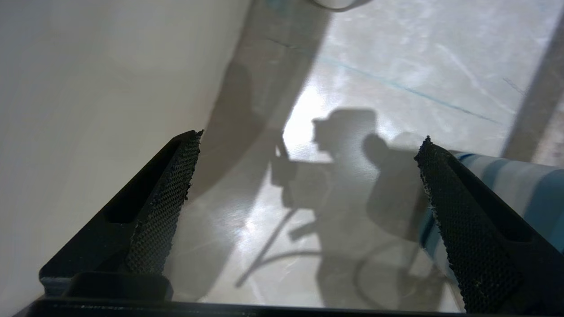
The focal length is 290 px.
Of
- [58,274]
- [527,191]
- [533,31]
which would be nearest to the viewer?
[58,274]

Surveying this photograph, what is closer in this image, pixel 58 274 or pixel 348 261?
pixel 58 274

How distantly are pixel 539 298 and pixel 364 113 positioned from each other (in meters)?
0.276

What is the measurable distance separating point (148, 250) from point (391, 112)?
0.978ft

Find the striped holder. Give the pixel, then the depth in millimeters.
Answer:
[522, 187], 182 millimeters

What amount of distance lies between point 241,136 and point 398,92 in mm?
179

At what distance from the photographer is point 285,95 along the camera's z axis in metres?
0.325

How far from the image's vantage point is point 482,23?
312 mm

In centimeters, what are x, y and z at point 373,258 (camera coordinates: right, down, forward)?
(10.5, 11.4, 33.3)

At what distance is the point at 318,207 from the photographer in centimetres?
33.2

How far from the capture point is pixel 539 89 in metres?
0.311

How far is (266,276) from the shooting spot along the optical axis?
343 millimetres

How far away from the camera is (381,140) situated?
32.3cm

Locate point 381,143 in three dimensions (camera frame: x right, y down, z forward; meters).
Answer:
(0.111, -0.016, 0.323)

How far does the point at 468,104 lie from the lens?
316 millimetres

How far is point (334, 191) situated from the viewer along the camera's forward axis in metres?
0.330

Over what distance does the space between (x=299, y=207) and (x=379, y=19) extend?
0.734ft

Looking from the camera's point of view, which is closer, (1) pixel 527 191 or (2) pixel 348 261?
(1) pixel 527 191
